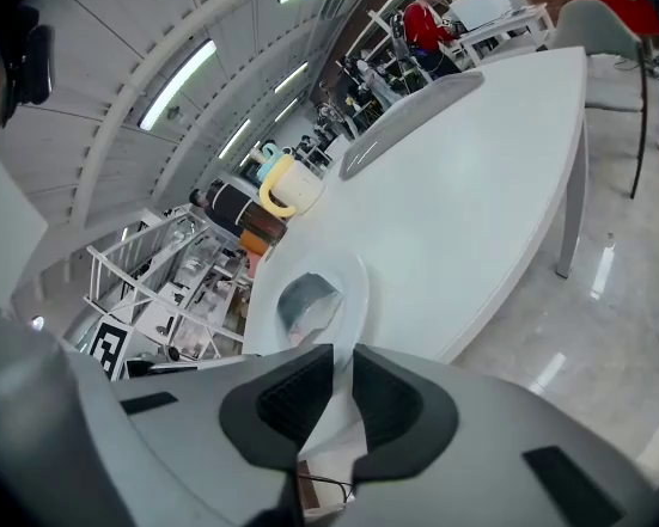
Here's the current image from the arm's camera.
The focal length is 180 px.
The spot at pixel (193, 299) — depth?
56.1 in
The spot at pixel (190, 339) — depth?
56.0 in
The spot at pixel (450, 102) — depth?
5.1 in
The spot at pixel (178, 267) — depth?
69.4 in
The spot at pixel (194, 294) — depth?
57.8 in
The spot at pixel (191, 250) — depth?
73.2 in
